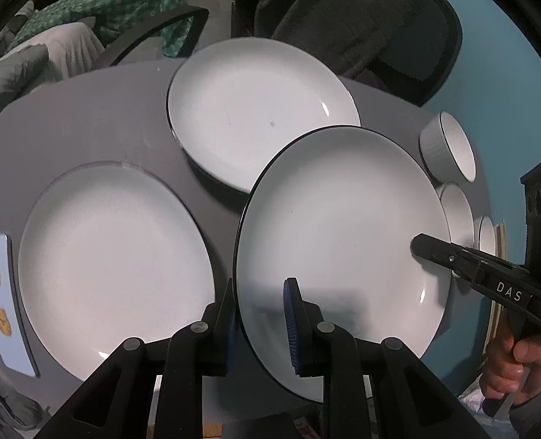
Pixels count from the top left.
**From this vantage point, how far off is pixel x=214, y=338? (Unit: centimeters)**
7.1 centimetres

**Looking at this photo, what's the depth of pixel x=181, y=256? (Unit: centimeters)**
15.4 centimetres

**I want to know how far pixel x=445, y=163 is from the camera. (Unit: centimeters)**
22.2 centimetres

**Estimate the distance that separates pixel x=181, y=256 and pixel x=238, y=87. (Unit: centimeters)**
15.8 centimetres

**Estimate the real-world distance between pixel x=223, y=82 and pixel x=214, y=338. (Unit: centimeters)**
19.9 centimetres

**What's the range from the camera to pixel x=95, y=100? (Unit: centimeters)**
14.6 centimetres

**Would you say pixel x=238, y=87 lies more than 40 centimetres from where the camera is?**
Nope

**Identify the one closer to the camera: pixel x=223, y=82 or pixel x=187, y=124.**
Pixel x=187, y=124

